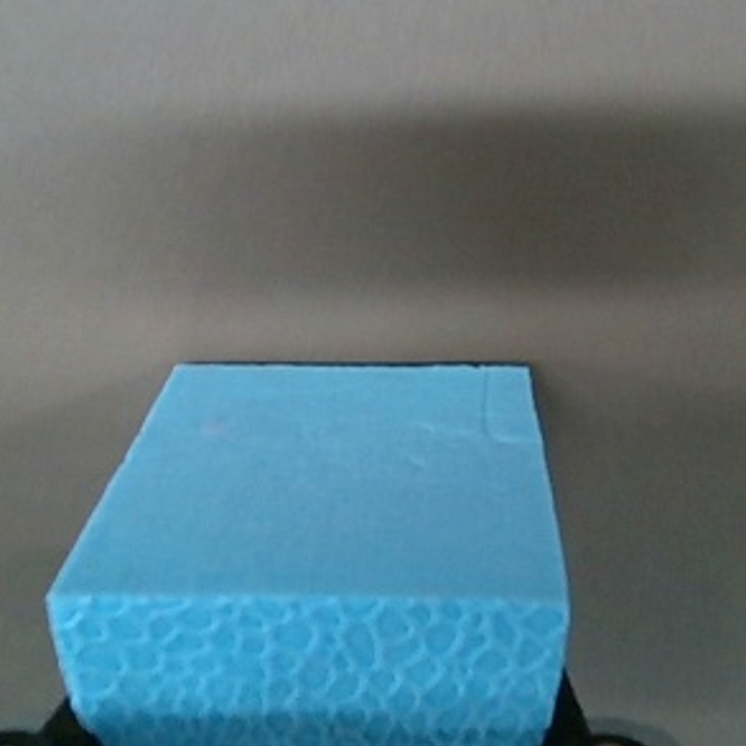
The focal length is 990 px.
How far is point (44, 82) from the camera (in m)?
0.150
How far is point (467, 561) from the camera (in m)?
0.120
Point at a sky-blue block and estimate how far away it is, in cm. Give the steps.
Location: (314, 609)
Endpoints: (52, 628), (566, 628)
Apparent size = 566 - 52 = 514 px
Physical size ≈ 6.0 cm
Distance = focal length · physical size / apparent size = 990 · 6.0 / 514 = 11.6 cm
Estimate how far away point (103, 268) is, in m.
0.160
